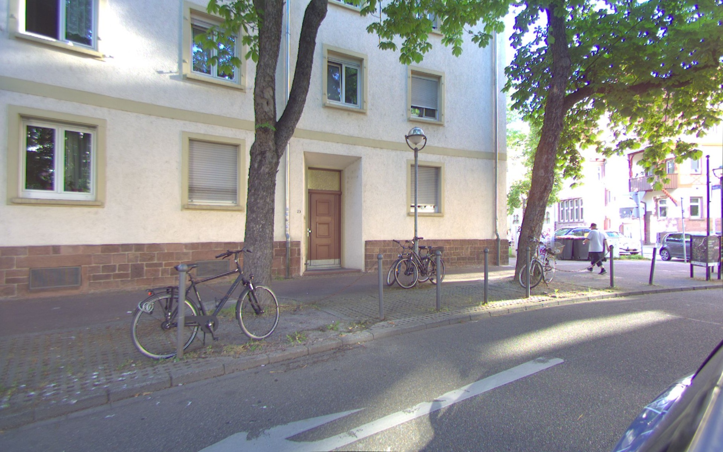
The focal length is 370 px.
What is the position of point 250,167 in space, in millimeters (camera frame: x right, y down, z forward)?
(-1760, -875, 6226)

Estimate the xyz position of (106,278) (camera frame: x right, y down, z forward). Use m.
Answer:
(-5.25, 1.14, 7.83)

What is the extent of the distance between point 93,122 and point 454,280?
9.03 meters

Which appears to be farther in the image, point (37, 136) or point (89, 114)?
point (37, 136)

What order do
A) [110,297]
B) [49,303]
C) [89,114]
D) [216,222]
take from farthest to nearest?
1. [216,222]
2. [89,114]
3. [110,297]
4. [49,303]

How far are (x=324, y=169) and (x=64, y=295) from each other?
279 inches

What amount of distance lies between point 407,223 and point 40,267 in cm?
924

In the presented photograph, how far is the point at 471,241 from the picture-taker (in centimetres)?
1310

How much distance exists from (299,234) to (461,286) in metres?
4.53

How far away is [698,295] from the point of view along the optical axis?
27.0ft

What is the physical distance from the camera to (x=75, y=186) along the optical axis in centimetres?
805

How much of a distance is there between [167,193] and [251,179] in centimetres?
355

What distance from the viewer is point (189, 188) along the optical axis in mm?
9044

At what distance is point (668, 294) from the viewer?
328 inches

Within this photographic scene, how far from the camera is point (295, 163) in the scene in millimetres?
10413

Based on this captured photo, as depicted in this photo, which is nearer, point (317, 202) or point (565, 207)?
point (317, 202)

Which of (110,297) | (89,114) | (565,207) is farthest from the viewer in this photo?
(565,207)

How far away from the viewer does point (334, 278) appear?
1002 centimetres

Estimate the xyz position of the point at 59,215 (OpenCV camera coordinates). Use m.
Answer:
(-5.90, -0.11, 7.43)

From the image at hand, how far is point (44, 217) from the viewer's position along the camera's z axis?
7.28 metres

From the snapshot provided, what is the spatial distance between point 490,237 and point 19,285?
1288cm

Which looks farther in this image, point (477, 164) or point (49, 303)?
point (477, 164)

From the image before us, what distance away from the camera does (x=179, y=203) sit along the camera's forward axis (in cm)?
876
